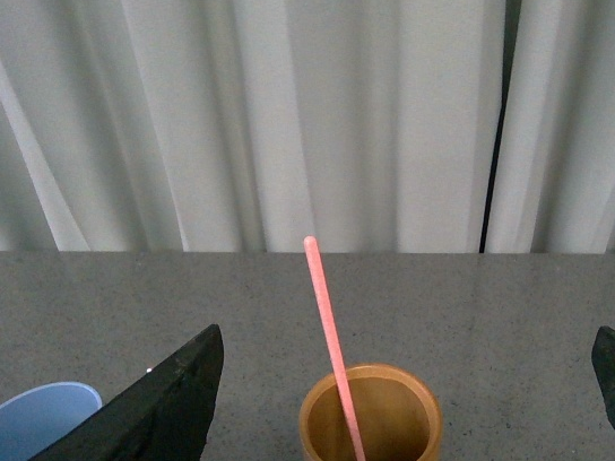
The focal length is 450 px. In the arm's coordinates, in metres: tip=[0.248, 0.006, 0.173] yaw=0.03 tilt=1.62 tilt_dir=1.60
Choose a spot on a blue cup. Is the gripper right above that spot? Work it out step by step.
Blue cup: at (40, 418)
Going straight down, the gripper lands: below the picture
Gap right in the picture ~ -0.232 m
Gap up in the picture ~ 0.133 m
Picture right, in the arm's axes = (cos(yaw), sin(yaw)) = (cos(0.03), sin(0.03)) = (1.000, 0.030)
Picture up, in the arm's axes = (-sin(yaw), cos(yaw)) = (-0.030, 1.000)
Move = gap right * picture right + gap up * picture up = -0.232 * (1.000, 0.030) + 0.133 * (-0.030, 1.000) = (-0.236, 0.126) m
Target = tip + move = (0.248, 0.006) + (-0.236, 0.126) = (0.012, 0.132) m
Distance to move = sqrt((-0.236)**2 + 0.126**2) = 0.268 m
Lined up (within 0.02 m)? 0.268 >= 0.02, so no
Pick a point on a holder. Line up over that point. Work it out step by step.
Holder: at (370, 441)
Going straight down, the gripper lands: below the picture
Gap right in the picture ~ -0.009 m
Gap up in the picture ~ 0.133 m
Picture right, in the arm's axes = (cos(yaw), sin(yaw)) = (cos(0.03), sin(0.03)) = (1.000, 0.030)
Picture up, in the arm's axes = (-sin(yaw), cos(yaw)) = (-0.030, 1.000)
Move = gap right * picture right + gap up * picture up = -0.009 * (1.000, 0.030) + 0.133 * (-0.030, 1.000) = (-0.013, 0.133) m
Target = tip + move = (0.248, 0.006) + (-0.013, 0.133) = (0.235, 0.139) m
Distance to move = sqrt((-0.013)**2 + 0.133**2) = 0.134 m
Lined up before moving (within 0.02 m)? 0.134 >= 0.02, so no
